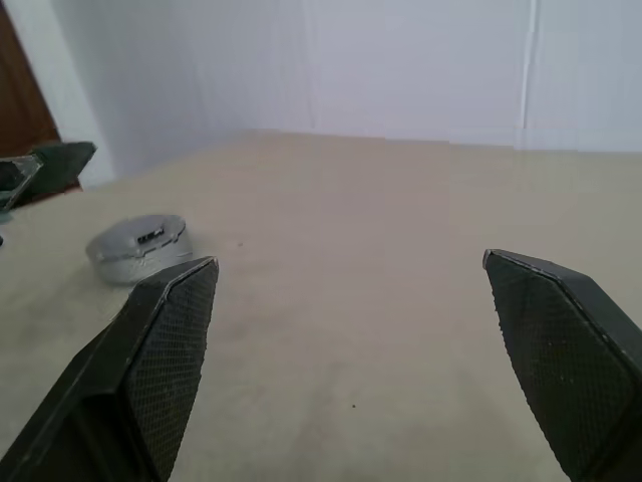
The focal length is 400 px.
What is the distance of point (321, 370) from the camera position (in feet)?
0.796

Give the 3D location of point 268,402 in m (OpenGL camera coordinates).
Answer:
(-0.027, -0.091, -0.227)

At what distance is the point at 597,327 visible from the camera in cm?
6.4

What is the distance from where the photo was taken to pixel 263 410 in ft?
0.729

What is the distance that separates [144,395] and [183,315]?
19 millimetres

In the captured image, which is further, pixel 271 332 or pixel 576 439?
pixel 271 332

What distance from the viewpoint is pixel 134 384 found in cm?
6.0

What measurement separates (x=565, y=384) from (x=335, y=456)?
149 millimetres

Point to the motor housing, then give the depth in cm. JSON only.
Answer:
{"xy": [137, 247], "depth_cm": 36.2}

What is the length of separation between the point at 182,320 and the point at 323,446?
15.0 centimetres

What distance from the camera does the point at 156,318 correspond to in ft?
0.224

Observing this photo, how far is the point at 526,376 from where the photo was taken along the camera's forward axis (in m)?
0.084

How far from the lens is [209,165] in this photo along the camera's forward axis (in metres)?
0.768

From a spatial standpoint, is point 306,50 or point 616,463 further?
point 306,50

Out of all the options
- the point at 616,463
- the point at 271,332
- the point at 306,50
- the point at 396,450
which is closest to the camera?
the point at 616,463

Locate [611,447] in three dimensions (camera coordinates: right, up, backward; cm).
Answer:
(4.5, -3.1, -6.1)

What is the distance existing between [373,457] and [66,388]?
0.165 metres

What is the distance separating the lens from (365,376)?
0.232 meters
